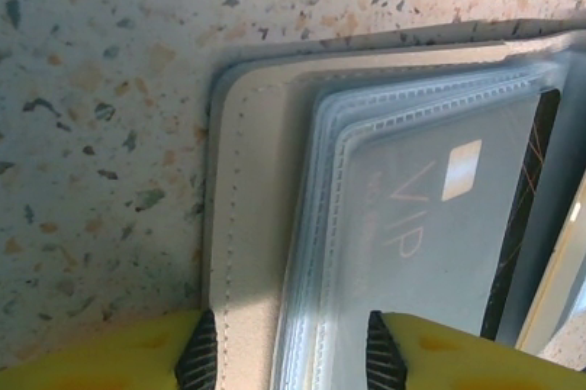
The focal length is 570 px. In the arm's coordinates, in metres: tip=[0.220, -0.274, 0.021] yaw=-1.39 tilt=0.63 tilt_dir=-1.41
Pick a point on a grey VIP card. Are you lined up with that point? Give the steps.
Grey VIP card: pixel (430, 221)
Going straight down, the gripper lands at: (279, 326)
Error right in the picture ≈ 0.031 m
Error up in the picture ≈ 0.012 m
Picture right, in the arm's axes = (cos(yaw), sin(yaw)) = (cos(-1.39), sin(-1.39)) = (0.180, -0.984)
Picture up, in the arm's axes = (-sin(yaw), cos(yaw)) = (0.984, 0.180)
Move = error right · picture right + error up · picture up = 0.031 · (0.180, -0.984) + 0.012 · (0.984, 0.180) = (0.017, -0.028) m
Target = tip + move = (0.220, -0.274) + (0.017, -0.028) = (0.237, -0.302) m
Length of the move = √(0.017² + (-0.028)²) = 0.033 m
Lined up (within 0.02 m)? 0.033 ≥ 0.02, so no
